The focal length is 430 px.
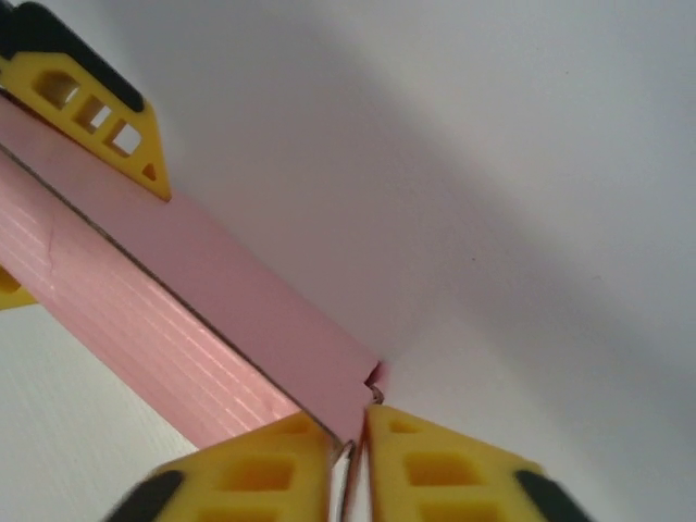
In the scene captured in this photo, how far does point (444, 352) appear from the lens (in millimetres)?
198

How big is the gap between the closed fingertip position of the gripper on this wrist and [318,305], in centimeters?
11.8

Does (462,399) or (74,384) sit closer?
(462,399)

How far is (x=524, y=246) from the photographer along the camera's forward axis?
19.9 cm

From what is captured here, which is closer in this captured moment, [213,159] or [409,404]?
[409,404]

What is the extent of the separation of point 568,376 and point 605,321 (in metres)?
0.030

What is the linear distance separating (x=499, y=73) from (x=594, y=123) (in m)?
0.052

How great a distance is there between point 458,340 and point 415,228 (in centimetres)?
5.7

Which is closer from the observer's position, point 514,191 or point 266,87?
point 514,191

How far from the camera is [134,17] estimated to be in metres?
0.252

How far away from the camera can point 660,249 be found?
190 millimetres

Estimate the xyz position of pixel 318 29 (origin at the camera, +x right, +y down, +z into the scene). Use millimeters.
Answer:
(-18, -127, 232)

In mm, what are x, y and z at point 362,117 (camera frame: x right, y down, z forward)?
(7, -74, 221)

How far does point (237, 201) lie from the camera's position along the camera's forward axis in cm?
22.4

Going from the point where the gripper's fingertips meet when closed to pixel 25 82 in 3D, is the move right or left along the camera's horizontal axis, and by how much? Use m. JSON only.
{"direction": "left", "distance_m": 0.095}

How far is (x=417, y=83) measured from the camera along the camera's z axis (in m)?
0.219

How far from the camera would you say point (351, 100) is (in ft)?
0.733

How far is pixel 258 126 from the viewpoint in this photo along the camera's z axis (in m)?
0.229

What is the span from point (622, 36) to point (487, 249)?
125mm

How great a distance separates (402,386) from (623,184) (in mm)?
140

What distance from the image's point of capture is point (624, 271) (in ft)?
0.627

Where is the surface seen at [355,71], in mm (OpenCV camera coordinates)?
(3, -101, 225)

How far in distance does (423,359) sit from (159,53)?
22.6 centimetres

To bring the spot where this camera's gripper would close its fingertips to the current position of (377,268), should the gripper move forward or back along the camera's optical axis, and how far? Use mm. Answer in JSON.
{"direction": "forward", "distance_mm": 115}

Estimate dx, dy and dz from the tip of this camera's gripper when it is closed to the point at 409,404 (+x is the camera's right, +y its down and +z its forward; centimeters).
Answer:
(2.7, 3.1, 10.3)
